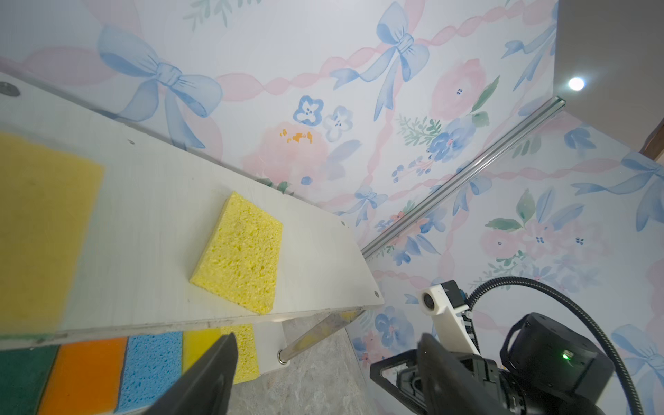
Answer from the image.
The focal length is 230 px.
my fingertips and the blue sponge near 153,358, less than 70 cm apart? (Y/N)
Y.
Tell me the gap between the fingertips and the metal leg near 337,320.
40.8 cm.
How far forward, along the gripper's axis, is the pale yellow sponge near 199,339 from the tips of the jaws?
22.4 cm.
